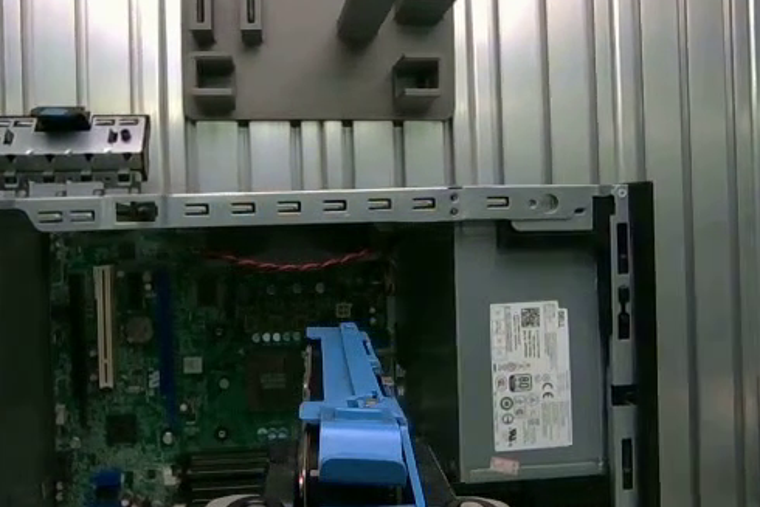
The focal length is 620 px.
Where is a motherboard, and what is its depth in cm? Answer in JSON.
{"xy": [180, 337], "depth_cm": 44.4}
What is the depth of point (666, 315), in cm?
49.6
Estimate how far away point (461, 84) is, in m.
0.483
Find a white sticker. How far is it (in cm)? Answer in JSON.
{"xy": [531, 365], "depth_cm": 32.1}
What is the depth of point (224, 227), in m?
0.301
